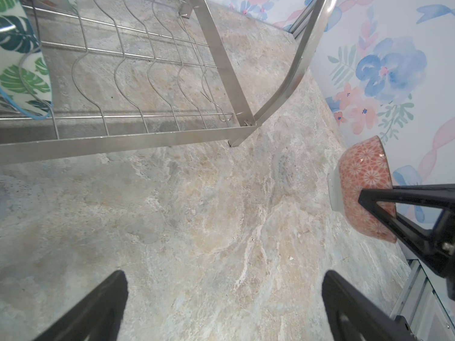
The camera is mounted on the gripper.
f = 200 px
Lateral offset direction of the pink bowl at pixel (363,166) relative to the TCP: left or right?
right
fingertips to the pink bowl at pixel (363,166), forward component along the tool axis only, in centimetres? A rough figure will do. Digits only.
13
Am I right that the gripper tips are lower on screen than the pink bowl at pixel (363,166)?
yes
